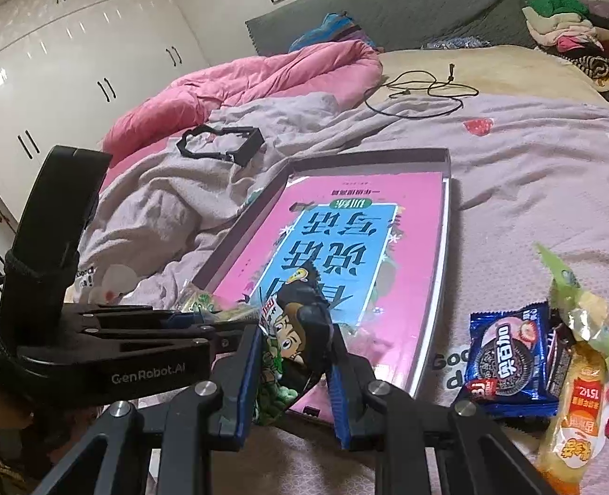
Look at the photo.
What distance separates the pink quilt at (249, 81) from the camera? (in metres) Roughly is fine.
0.87 m
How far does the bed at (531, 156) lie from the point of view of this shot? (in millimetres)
271 mm
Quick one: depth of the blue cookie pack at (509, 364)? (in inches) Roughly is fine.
5 in
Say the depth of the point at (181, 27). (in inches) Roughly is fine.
82 in
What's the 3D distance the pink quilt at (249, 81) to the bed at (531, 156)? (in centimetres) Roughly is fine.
90 cm
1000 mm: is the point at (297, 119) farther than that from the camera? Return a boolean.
False
